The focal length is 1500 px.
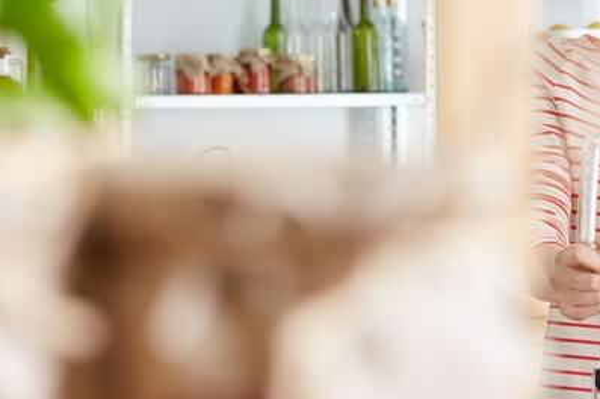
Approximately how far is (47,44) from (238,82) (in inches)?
157

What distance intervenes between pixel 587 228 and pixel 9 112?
1.71m

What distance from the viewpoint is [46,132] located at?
0.32 meters

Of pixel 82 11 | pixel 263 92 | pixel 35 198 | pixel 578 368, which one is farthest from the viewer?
pixel 263 92

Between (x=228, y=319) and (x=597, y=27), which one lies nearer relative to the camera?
(x=228, y=319)

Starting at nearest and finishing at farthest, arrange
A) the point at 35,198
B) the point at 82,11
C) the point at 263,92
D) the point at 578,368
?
the point at 35,198
the point at 82,11
the point at 578,368
the point at 263,92

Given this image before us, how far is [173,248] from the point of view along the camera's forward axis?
316 mm

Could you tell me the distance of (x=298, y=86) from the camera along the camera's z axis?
14.0ft

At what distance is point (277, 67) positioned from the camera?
4300mm

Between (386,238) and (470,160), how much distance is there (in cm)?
3

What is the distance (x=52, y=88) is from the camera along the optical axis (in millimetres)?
339

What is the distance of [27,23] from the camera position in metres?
0.33

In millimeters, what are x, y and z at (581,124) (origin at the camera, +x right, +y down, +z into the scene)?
(432, -115, 2294)

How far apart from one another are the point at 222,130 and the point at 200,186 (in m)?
4.26

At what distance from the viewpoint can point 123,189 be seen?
12.4 inches

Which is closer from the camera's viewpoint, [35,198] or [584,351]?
[35,198]

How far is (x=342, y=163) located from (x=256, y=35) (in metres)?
4.22

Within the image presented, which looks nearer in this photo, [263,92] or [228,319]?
[228,319]

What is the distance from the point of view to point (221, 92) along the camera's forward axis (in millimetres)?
4270

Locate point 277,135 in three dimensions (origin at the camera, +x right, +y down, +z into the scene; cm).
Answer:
(-7, -19, 445)

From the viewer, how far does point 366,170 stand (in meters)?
0.31

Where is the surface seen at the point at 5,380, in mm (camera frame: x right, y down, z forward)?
(-59, 36, 301)

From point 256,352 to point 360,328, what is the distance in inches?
0.9
